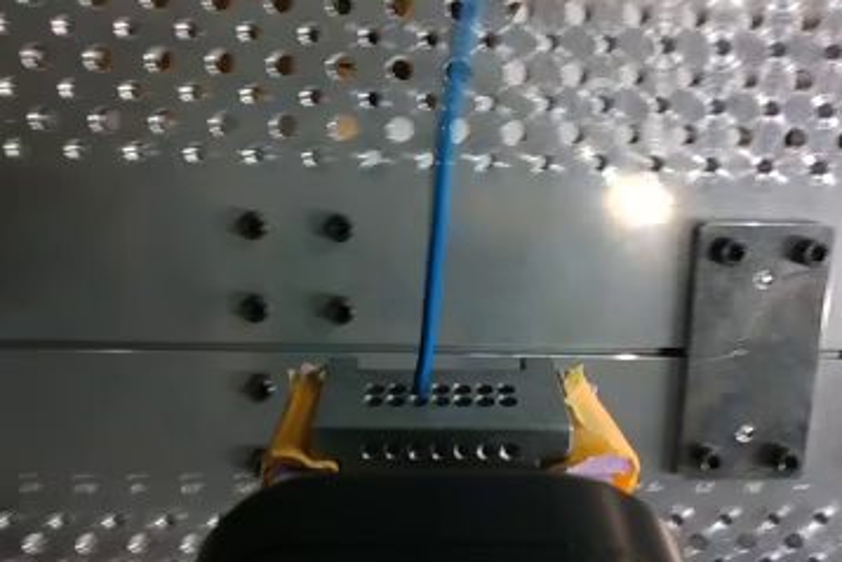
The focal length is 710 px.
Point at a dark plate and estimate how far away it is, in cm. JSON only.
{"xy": [756, 344], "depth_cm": 26.4}
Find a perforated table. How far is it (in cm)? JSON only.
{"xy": [102, 266], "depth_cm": 25.1}
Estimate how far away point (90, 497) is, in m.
0.270
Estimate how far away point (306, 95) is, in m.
0.242
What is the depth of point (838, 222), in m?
0.261
